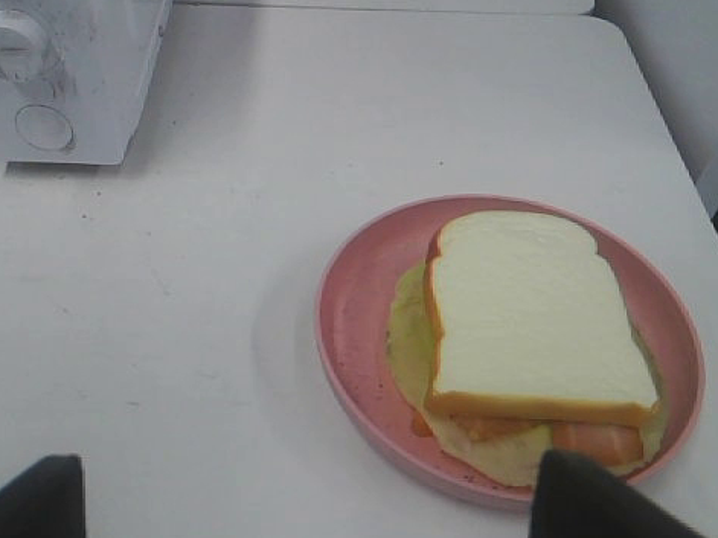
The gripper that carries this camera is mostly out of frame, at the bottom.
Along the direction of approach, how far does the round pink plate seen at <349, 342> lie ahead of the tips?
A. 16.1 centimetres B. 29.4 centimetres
B.
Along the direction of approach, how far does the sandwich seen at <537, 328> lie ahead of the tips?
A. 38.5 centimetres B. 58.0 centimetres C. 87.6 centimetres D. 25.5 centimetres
D.
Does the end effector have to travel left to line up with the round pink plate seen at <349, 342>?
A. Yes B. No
B.
